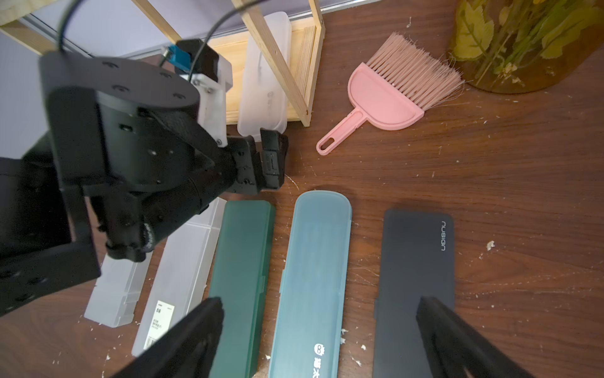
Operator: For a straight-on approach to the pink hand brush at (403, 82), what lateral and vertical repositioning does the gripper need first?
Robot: Right by 5.1 inches / up by 3.2 inches.
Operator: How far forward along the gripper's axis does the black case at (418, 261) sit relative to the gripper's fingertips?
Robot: 4.0 inches.
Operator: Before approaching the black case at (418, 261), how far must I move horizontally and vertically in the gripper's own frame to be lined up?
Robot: Right by 4.3 inches / down by 2.8 inches.
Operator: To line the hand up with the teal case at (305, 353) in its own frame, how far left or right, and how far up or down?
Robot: Left by 0.2 inches / down by 6.3 inches.
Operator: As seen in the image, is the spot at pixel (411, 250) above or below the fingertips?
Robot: Above.
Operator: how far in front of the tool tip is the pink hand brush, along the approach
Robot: 10.6 inches.
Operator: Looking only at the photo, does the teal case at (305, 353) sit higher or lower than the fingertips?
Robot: Lower.
